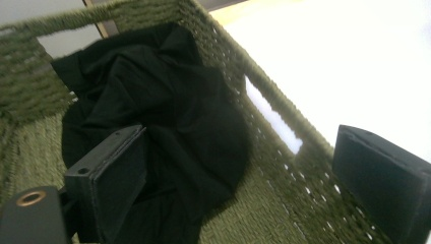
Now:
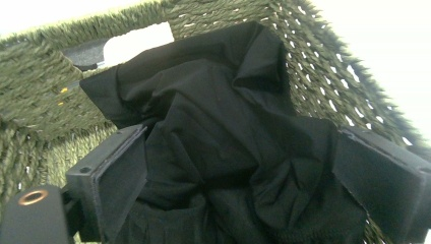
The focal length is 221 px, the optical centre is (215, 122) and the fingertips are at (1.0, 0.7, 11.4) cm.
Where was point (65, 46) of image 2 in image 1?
[42, 34]
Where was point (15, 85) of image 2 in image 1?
[0, 64]
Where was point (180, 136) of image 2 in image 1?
[123, 82]
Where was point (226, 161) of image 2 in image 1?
[153, 96]
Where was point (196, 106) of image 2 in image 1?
[133, 64]
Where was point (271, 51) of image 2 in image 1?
[183, 36]
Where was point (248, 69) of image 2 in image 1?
[167, 45]
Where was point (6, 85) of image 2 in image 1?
out of view
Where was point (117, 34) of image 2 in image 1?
[78, 26]
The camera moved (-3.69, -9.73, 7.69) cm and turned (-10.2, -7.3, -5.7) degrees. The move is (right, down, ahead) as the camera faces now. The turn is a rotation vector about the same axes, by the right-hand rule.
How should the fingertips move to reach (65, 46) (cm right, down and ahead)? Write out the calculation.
Match in image 1: (42, 34)
Lens distortion: small
With the camera's turn undone = (42, 34) rotated by (10.2, 7.3, 5.7) degrees = (81, -21)
Disparity in y = -21 - 46 = -67 px
Pixels from centre = -21 - 122 = -143 px
Depth = (focal length * move down - pixels from centre * move ahead) / disparity = (221 * (-9.73) - (-143) * 7.69) / (-67) = (-2150.33 - (-1099.67)) / (-67) = -1050.66 / (-67) = 15.7 cm
Right of the camera: about -10.8 cm
Down from the camera: about -5.5 cm
From the fingertips = (right, down, depth) - fingertips = (-10.8, -5.5, 15.7) - (1.0, 0.7, 11.4) = (-11.8, -6.2, 4.3) cm
Between the fingers? no
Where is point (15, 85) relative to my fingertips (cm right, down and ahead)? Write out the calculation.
Match in image 1: (0, 64)
Lens distortion: small
With the camera's turn undone = (0, 64) rotated by (10.2, 7.3, 5.7) degrees = (45, 9)
Disparity in y = 9 - 85 = -76 px
Pixels from centre = 9 - 122 = -113 px
Depth = (focal length * move down - pixels from centre * move ahead) / disparity = (221 * (-9.73) - (-113) * 7.69) / (-76) = (-2150.33 - (-868.97)) / (-76) = -1281.36 / (-76) = 16.9 cm
Right of the camera: about -15.5 cm
Down from the camera: about -2.8 cm
From the fingertips = (right, down, depth) - fingertips = (-15.5, -2.8, 16.9) - (1.0, 0.7, 11.4) = (-16.5, -3.5, 5.5) cm
Between the fingers? no
